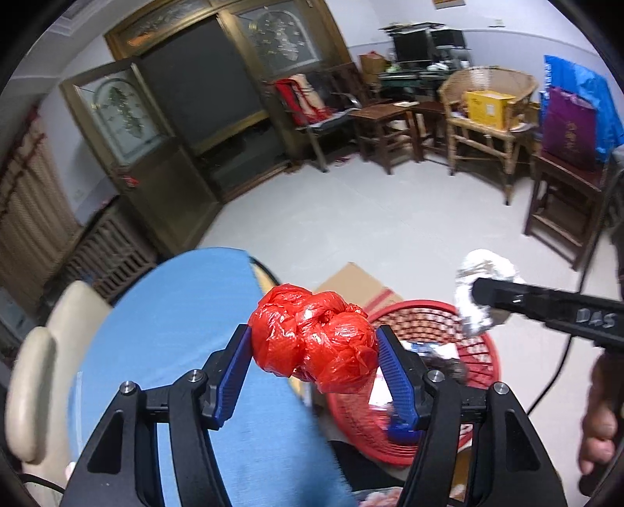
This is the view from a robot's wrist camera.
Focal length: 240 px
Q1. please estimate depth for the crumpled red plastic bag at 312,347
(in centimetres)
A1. 10.5 cm

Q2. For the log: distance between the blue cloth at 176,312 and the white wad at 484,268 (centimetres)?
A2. 58.9 cm

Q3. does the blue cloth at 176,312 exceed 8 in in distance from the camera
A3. yep

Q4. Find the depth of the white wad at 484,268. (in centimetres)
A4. 13.9 cm

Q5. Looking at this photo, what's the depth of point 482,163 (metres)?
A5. 1.426 m

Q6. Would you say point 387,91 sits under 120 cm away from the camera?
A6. nope

